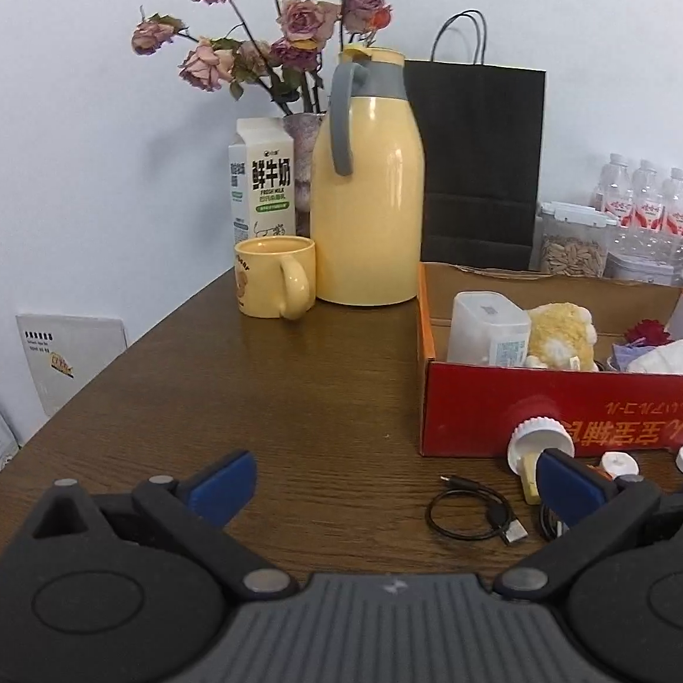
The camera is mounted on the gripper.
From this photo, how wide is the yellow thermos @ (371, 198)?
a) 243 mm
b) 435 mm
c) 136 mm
c
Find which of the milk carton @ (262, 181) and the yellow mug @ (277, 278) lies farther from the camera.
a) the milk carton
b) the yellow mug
a
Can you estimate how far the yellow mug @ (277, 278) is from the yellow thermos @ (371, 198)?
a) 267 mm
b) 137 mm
b
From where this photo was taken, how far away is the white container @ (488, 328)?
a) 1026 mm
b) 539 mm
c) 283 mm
c
